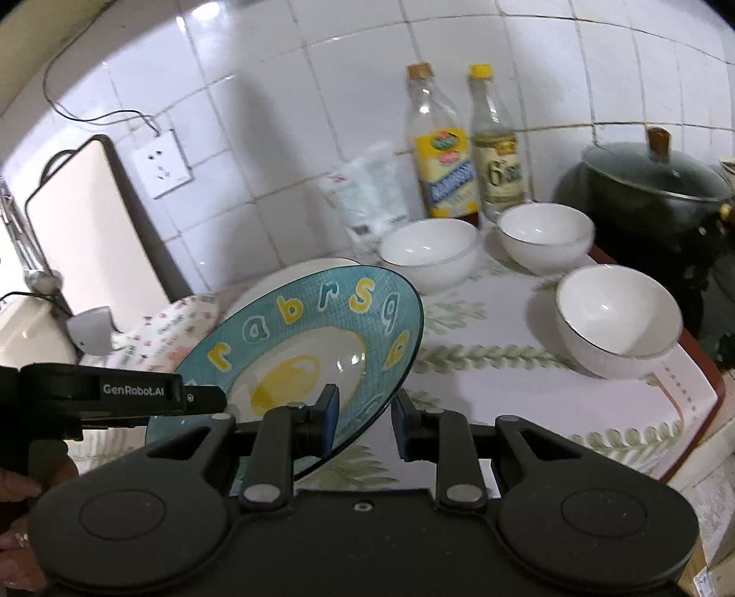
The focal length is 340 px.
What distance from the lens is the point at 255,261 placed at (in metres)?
0.522

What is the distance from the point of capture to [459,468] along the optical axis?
6.5cm

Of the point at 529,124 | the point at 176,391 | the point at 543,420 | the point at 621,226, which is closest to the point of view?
the point at 176,391

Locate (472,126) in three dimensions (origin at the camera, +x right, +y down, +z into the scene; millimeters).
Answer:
(152, -261, 421)

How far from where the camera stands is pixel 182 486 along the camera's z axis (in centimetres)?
5.3

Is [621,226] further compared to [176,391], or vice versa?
[621,226]

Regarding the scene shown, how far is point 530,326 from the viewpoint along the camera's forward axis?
316 mm

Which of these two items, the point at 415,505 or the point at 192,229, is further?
the point at 192,229

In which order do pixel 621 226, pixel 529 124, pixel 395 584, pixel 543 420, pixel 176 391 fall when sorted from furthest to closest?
pixel 529 124 → pixel 621 226 → pixel 543 420 → pixel 176 391 → pixel 395 584

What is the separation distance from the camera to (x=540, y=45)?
0.341 metres

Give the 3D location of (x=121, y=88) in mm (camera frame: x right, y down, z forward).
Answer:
(-372, -339, 339)

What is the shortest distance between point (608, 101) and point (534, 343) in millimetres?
461

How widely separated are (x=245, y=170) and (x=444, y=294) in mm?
326

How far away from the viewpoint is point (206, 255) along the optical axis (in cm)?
51.2

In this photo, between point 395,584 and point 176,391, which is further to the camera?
point 176,391

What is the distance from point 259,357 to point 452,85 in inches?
16.76

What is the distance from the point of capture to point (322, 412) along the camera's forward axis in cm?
9.9

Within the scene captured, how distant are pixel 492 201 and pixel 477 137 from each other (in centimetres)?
10.0

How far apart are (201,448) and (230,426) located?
0.015 metres

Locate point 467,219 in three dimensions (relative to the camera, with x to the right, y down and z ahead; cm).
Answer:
(15.0, -13.3, 47.6)

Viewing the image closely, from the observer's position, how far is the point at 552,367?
0.267 meters

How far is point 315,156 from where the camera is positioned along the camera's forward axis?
44.3cm

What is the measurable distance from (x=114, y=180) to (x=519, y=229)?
59.4 centimetres
